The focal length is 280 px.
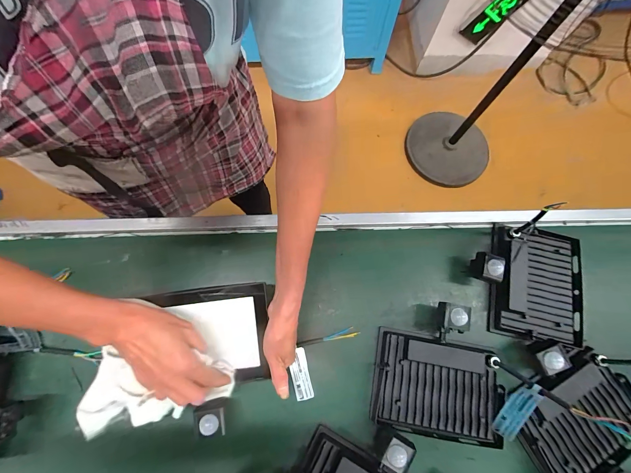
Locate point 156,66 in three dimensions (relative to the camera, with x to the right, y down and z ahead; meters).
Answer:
(-0.110, -0.117, 0.194)

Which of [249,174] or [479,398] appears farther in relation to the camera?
[249,174]

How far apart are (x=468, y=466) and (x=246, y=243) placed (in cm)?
46.3

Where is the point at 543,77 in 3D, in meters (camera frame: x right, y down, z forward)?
(1.261, -0.880, 1.560)

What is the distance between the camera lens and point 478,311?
45.1cm

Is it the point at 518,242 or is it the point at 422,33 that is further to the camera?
the point at 422,33

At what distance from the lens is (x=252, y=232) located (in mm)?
475

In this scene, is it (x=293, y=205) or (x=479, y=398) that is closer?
(x=293, y=205)

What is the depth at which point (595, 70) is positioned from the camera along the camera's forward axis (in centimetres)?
146.1

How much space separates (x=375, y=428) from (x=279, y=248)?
293 mm

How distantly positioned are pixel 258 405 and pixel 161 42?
0.431 metres

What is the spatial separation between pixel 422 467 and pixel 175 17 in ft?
1.887

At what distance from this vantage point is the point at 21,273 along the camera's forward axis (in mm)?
256

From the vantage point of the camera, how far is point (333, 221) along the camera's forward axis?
0.482m

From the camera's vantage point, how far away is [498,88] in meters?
0.995

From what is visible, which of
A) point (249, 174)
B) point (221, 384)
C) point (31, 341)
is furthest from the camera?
point (249, 174)

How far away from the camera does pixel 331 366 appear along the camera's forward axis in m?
0.429

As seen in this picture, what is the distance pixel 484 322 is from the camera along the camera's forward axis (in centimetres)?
44.9

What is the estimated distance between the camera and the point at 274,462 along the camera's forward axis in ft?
1.281

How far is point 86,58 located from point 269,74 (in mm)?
130

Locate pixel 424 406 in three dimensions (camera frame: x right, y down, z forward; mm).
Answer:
(156, 242, 402)

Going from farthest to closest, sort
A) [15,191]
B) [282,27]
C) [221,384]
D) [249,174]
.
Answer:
[15,191] → [249,174] → [221,384] → [282,27]

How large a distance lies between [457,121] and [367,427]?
4.277 ft
